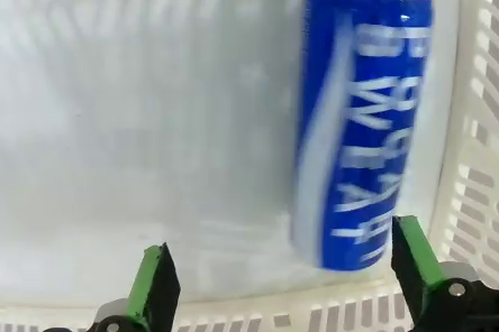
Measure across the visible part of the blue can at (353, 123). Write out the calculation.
Real size ~ 5.1 cm
Endpoints: (299, 120), (413, 127)
Apparent size = sqrt((413 - 299)**2 + (127 - 120)**2) = 114 px
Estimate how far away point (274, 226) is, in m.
0.23
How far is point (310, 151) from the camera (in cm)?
18.0
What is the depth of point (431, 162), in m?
0.23
